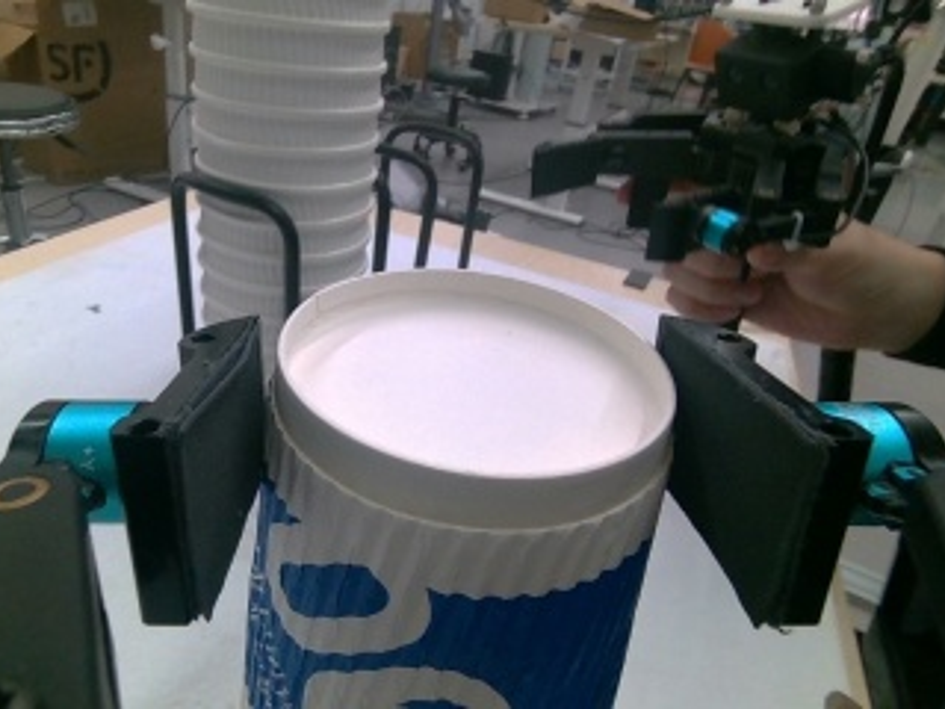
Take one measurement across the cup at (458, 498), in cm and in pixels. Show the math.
Real span ~ 5.2 cm
Edges: (270, 480), (658, 519)
Span in pixels = sqrt((658 - 270)**2 + (519 - 480)**2) = 390 px
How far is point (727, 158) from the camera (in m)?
0.29
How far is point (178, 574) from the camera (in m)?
0.07
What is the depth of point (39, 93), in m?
1.39
